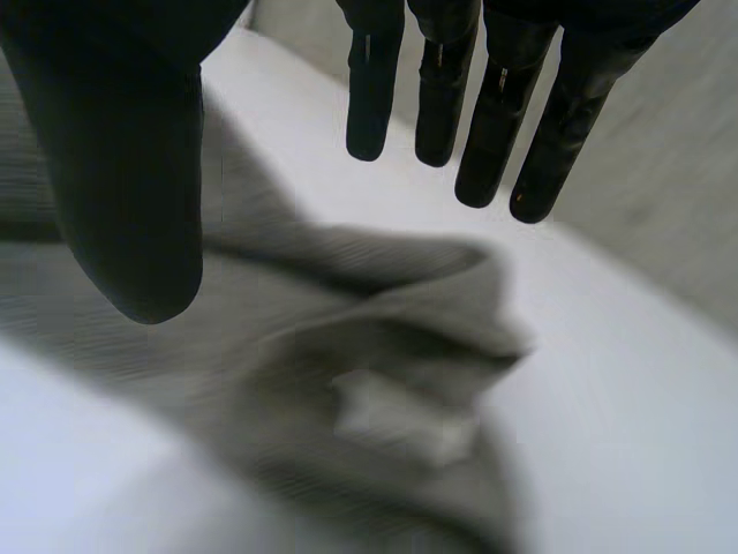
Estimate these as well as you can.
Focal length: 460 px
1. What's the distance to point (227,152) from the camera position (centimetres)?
48 cm
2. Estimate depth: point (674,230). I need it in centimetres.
57 cm
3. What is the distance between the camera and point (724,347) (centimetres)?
53 cm
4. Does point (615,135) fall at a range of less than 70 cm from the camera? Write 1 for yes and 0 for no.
1
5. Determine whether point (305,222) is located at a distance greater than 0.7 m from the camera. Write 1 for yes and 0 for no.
0
